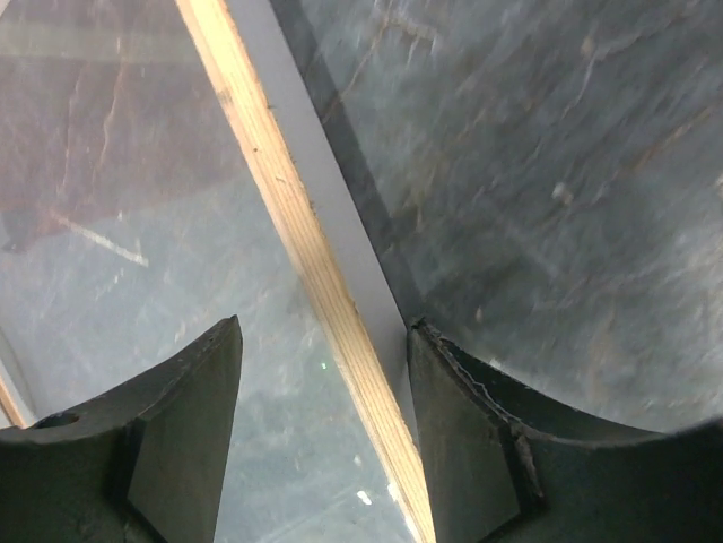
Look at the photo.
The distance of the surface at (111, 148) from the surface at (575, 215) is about 0.17 metres.
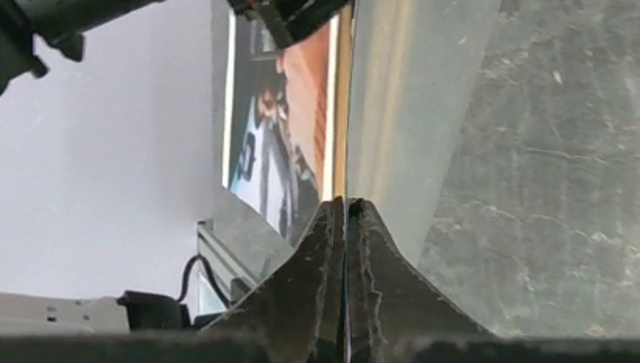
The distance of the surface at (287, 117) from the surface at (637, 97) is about 0.38 metres.
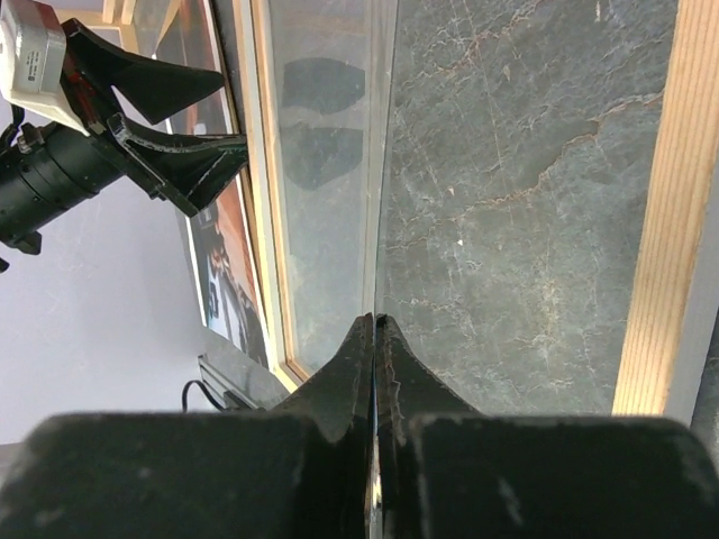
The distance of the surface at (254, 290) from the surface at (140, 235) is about 0.47 metres.
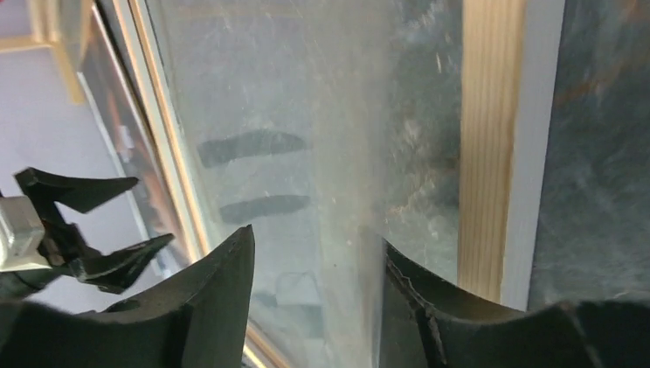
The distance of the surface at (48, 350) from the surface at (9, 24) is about 0.97 metres.
